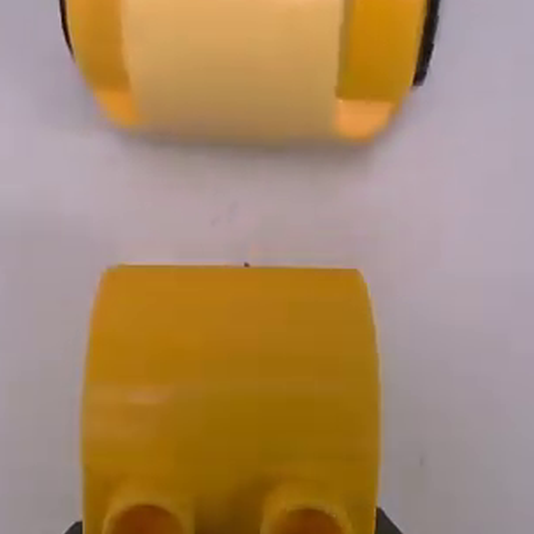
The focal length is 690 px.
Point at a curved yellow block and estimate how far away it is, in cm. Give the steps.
Pixel: (230, 401)
Endpoints: (85, 492), (376, 492)
Size in pixels = 376 − 85 = 291 px
Real size ≈ 3.2 cm
Depth = focal length × real size ÷ size in pixels = 690 × 3.2 ÷ 291 = 7.6 cm
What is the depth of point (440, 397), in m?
0.13
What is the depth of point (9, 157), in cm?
14.3
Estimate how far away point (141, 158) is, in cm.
13.9
